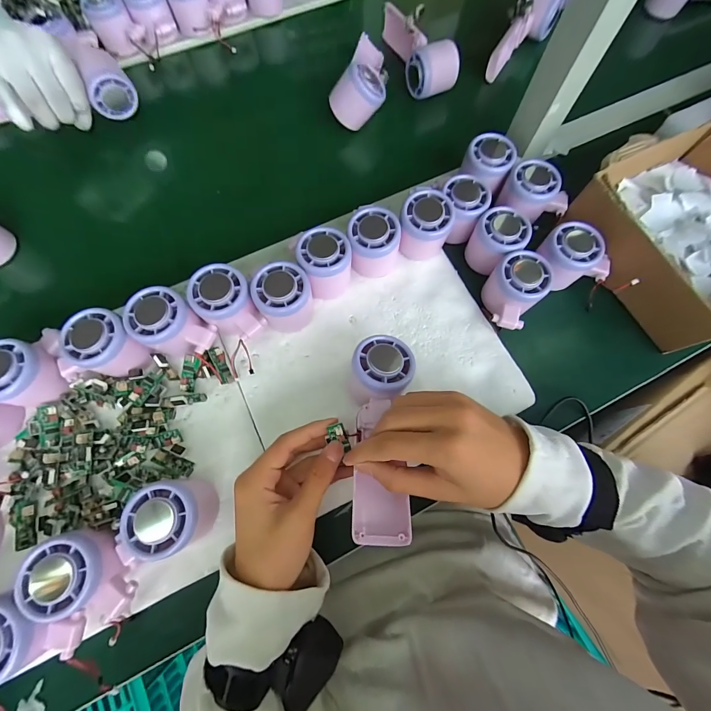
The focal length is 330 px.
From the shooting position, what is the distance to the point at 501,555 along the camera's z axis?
406 mm

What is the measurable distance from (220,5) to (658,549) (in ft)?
2.671

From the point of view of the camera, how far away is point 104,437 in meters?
0.312

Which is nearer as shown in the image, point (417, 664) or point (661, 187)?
point (417, 664)

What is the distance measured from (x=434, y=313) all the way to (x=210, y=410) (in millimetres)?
257

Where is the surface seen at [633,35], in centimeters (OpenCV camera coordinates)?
(46.7, -53.7, 55.6)

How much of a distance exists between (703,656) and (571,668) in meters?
0.083

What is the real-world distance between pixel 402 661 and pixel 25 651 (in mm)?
283

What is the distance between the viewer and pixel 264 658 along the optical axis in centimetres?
23.0

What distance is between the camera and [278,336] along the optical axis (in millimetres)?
361

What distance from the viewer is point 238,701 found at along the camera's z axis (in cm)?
23.1

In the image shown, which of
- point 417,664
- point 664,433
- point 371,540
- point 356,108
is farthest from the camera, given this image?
point 356,108

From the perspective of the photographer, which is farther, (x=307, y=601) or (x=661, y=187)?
(x=661, y=187)

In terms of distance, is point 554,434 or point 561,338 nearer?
point 554,434

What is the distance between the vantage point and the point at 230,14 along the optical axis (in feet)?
1.631

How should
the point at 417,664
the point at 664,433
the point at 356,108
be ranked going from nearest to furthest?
the point at 417,664 < the point at 664,433 < the point at 356,108

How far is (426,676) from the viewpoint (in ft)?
0.887

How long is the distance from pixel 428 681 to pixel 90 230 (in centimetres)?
66.1

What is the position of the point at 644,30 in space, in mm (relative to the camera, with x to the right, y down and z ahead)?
(477, -536, 548)

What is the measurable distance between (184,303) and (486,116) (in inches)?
22.00

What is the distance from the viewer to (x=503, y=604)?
1.072ft

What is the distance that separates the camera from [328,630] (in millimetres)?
257

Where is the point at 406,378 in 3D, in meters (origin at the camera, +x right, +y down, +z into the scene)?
(0.044, 0.020, 0.287)
